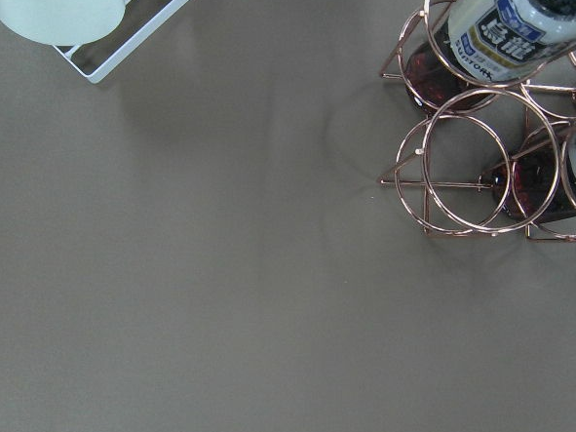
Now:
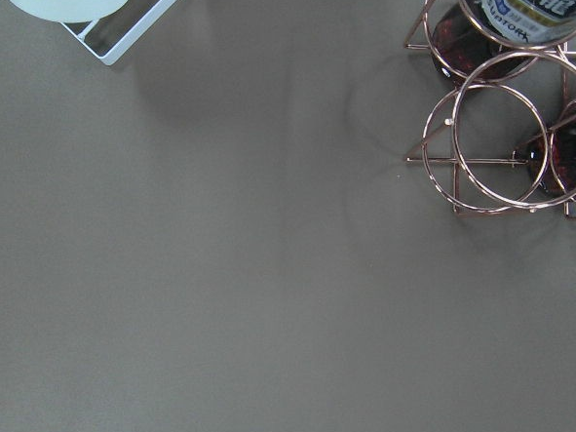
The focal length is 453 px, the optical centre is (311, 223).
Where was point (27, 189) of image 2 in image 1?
[9, 203]
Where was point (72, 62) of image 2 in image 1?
[58, 80]
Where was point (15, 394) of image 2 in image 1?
out of view
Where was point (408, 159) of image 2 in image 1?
[382, 181]
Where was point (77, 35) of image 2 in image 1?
[64, 53]
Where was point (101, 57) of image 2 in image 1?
[88, 75]
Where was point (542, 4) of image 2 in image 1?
[503, 49]
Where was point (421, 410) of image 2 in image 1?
[391, 421]
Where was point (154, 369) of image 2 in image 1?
[132, 382]
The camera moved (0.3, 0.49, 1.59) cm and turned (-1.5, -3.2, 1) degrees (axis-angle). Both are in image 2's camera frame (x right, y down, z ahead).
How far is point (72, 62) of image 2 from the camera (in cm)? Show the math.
Same point in image 1: (58, 80)
Lens distortion: small
Corrected for the turn = (58, 80) rotated by (1.5, 3.2, -1) degrees = (86, 75)
Disparity in x = 86 - 72 = 14 px
Pixels from centre = 86 - 311 = -225 px
Depth = (focal length * move right - pixels from centre * move ahead) / disparity = (453 * 0.3 - (-225) * 1.59) / 14 = (135.9 - (-357.75)) / 14 = 493.65 / 14 = 35.3 cm
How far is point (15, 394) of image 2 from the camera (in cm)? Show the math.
Same point in image 1: out of view, so can't triangulate
Depth by eye: about 35.0 cm
